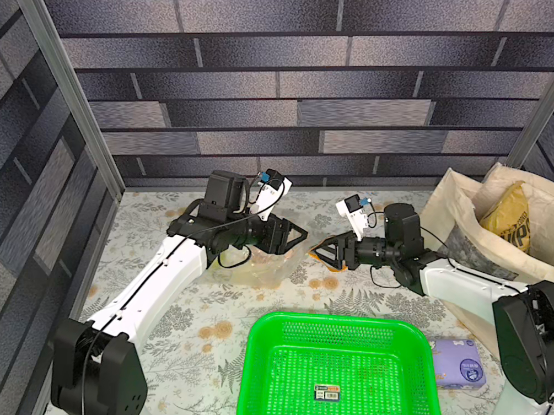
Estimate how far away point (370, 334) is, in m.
0.874
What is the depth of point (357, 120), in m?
1.097
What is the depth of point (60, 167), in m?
0.970
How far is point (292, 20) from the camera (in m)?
0.888
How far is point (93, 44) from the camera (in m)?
0.919
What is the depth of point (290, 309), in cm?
97.7
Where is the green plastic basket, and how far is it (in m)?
(363, 384), 0.862 m
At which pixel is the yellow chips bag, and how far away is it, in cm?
(509, 217), 84.0 cm
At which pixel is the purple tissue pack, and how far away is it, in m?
(459, 362), 0.831 m
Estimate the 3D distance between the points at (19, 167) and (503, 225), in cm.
100.7
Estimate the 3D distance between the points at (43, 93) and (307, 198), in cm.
72.2
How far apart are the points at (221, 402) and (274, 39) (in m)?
0.812
